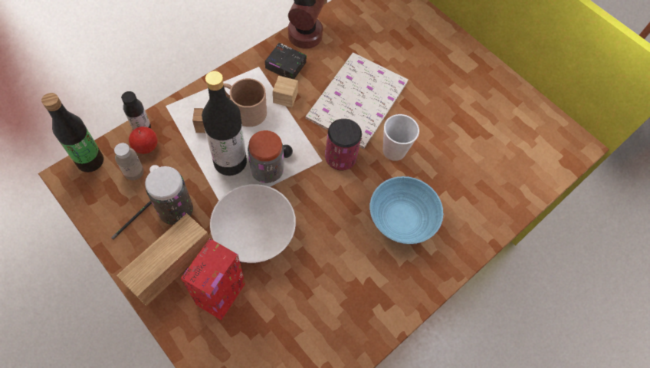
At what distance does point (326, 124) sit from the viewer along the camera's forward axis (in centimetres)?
128.8

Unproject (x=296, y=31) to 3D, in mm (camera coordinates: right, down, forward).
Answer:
(-73, -390, 1382)

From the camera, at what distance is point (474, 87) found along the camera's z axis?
137.8cm

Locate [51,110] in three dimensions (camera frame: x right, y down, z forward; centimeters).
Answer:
(-51.3, -13.9, 101.7)

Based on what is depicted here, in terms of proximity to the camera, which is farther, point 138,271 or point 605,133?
point 605,133

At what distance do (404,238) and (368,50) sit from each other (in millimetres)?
531

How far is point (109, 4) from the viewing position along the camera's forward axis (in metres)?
2.27

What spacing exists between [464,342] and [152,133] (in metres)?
1.15

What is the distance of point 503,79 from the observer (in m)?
1.40

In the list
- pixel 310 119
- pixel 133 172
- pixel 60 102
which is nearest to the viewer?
pixel 60 102

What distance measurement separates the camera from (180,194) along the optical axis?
1.06m

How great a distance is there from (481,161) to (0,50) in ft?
6.26

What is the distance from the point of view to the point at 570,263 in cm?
185.7

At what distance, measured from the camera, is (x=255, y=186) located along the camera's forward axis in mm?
1156

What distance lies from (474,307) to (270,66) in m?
1.02

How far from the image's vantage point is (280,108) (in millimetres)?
1311

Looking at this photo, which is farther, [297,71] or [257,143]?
[297,71]
